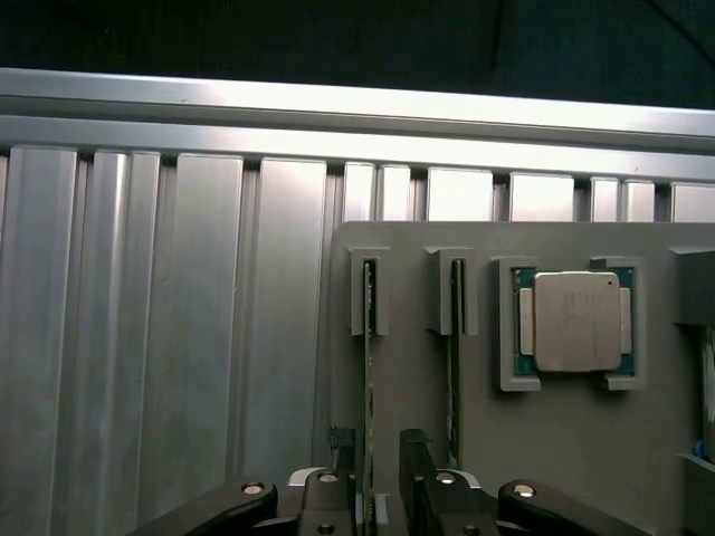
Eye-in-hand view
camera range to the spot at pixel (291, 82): 1073 millimeters
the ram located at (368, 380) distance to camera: 179 millimeters
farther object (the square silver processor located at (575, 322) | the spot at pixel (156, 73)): the spot at pixel (156, 73)
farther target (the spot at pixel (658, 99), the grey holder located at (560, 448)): the spot at pixel (658, 99)
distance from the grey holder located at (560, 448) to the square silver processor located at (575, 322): 60 millimeters
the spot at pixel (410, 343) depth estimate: 199 millimeters
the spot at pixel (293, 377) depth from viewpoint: 205 millimeters
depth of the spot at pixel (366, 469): 184 millimeters
